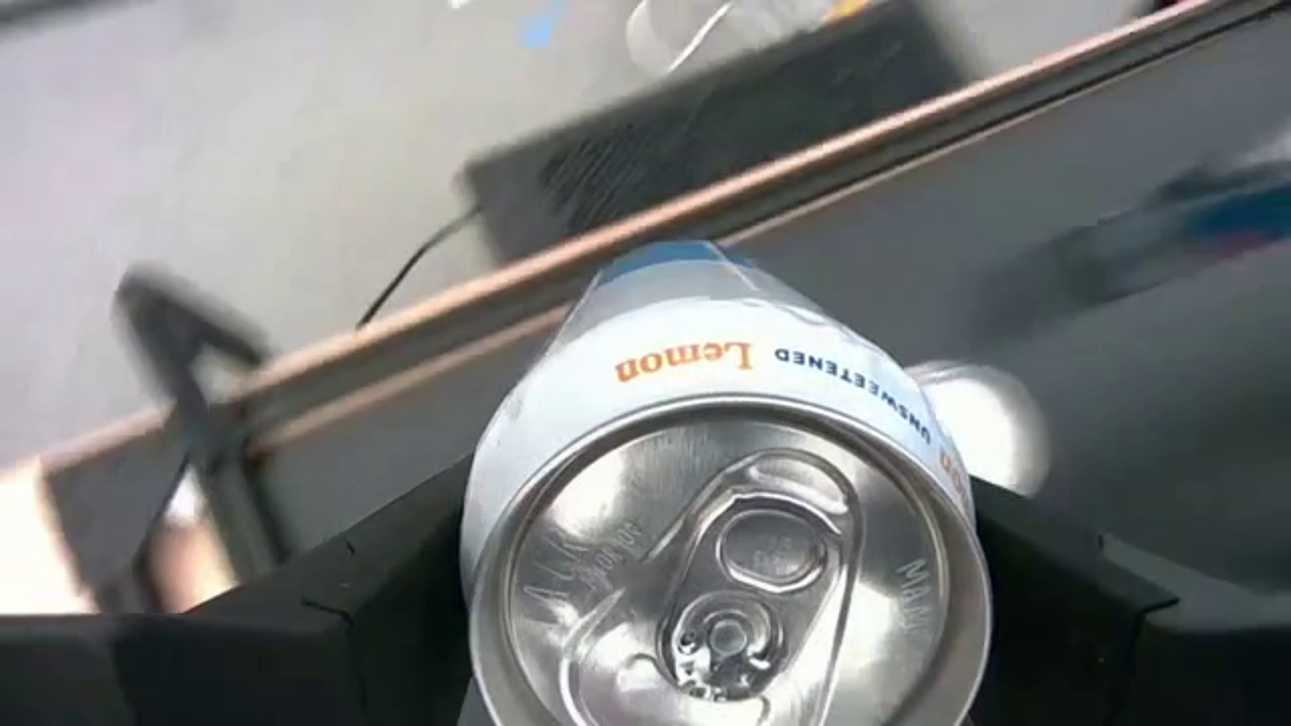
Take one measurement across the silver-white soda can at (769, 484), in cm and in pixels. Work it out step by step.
Real size: about 5.9 cm
Edge pixels: (468, 484), (967, 484)
Apparent size = 967 - 468 = 499 px
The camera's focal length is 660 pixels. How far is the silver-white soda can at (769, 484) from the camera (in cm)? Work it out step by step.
Depth = focal length * real size / apparent size = 660 * 5.9 / 499 = 7.8 cm
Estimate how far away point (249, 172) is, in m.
1.205
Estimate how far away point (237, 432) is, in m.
0.307
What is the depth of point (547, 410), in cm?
7.6
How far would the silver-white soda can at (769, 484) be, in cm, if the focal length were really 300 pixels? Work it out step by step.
Depth = focal length * real size / apparent size = 300 * 5.9 / 499 = 3.5 cm
